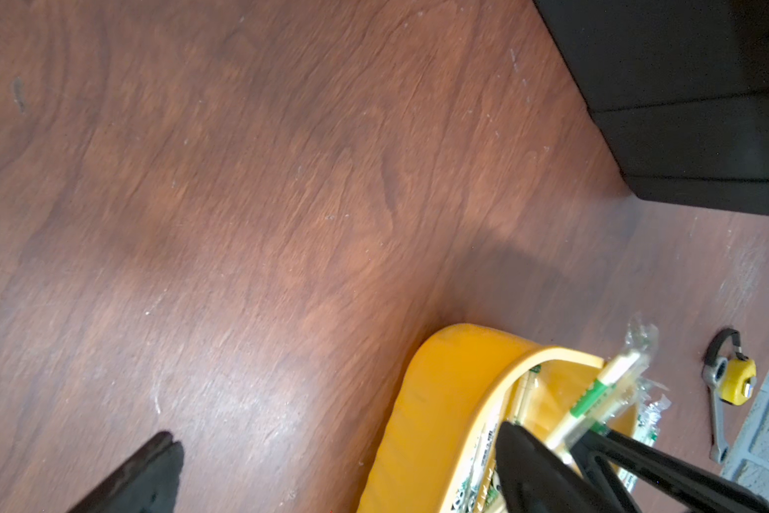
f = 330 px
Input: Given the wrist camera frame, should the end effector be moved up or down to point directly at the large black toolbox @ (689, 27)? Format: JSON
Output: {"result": "up"}
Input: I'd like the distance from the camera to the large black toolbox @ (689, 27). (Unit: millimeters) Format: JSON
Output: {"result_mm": 157}
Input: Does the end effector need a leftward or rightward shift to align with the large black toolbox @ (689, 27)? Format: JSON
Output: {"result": "right"}
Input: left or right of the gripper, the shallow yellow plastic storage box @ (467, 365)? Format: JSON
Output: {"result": "right"}
